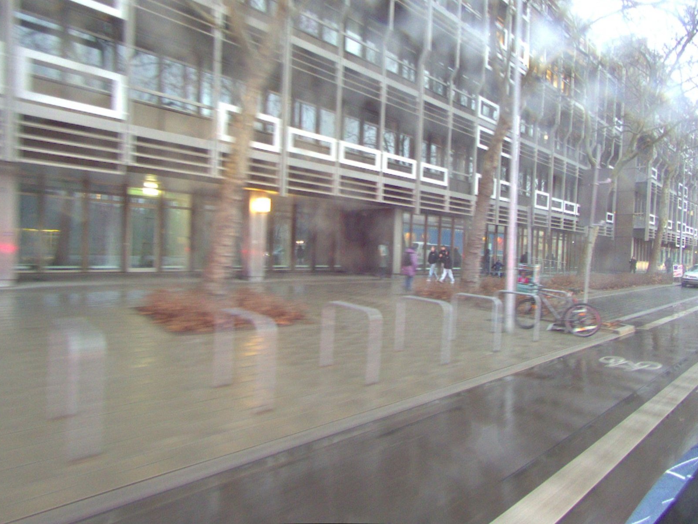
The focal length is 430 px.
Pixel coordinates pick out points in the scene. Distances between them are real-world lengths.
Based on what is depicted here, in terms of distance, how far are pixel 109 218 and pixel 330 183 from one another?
799cm

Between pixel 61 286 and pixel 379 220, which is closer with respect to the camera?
pixel 61 286

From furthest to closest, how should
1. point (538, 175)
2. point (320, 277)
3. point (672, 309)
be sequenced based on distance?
point (538, 175) → point (320, 277) → point (672, 309)

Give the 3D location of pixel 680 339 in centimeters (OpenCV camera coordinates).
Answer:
(670, 151, 904)

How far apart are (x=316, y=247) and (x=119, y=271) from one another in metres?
11.7

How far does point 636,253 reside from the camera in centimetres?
3991

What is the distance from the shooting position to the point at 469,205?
23.1 metres

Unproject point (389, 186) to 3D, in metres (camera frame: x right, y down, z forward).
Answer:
(1.71, -3.09, 18.45)

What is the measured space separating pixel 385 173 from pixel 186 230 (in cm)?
903

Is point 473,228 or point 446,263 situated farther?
point 446,263

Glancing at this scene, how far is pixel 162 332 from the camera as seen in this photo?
6900 mm

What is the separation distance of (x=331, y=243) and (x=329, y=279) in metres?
4.56

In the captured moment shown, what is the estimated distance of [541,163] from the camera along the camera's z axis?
3114 cm

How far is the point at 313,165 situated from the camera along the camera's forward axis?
15.5 m

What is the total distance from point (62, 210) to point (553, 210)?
28747 millimetres

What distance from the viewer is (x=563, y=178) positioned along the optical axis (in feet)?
113

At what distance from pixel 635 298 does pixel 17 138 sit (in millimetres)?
20916

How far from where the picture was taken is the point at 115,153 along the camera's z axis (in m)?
11.9

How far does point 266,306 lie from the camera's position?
8.56 meters

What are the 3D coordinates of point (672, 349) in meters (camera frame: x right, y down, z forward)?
(5.77, 1.51, 7.97)

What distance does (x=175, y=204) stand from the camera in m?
17.9

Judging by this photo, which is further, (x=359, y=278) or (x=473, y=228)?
(x=359, y=278)

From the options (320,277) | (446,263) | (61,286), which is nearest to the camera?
(61,286)
